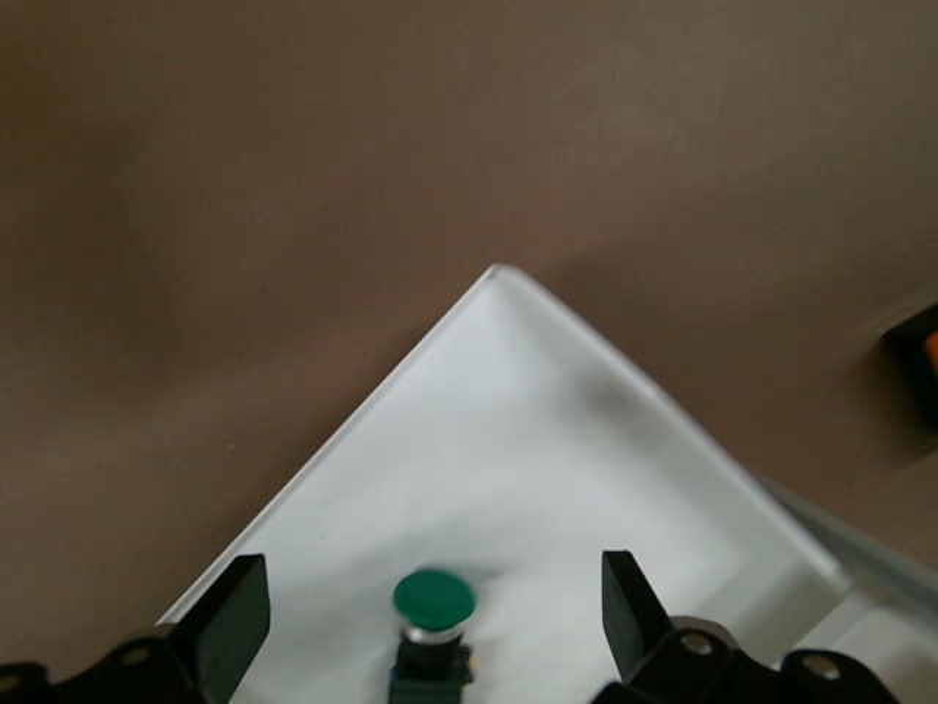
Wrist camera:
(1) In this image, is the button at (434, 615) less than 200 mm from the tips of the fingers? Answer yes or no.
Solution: Yes
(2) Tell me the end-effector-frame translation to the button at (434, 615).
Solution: 8 mm left, then 91 mm down, then 122 mm forward
